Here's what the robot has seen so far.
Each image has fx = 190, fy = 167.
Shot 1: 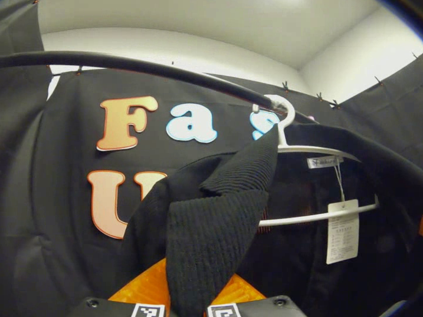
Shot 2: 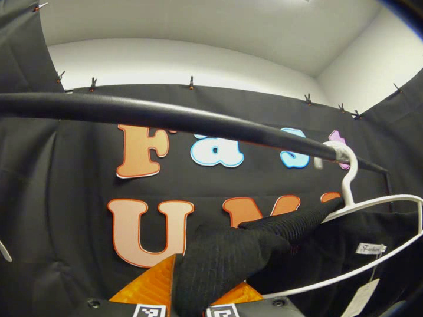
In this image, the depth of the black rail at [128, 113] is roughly 10.1 centimetres.
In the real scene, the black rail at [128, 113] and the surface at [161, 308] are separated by 12.0 centimetres, point to point.
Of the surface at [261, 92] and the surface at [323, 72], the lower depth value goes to the surface at [261, 92].
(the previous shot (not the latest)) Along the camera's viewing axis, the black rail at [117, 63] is 15.1 centimetres out.
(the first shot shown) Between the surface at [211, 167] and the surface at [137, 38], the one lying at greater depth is the surface at [137, 38].
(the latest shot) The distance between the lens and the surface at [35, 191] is 52.4 centimetres.
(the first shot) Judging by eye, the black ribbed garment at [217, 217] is 10.5 centimetres from the camera.
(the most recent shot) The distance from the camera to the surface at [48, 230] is 52.6 centimetres.
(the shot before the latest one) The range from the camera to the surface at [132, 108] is 88.6 centimetres.
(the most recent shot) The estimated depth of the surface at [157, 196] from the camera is 72.5 centimetres.
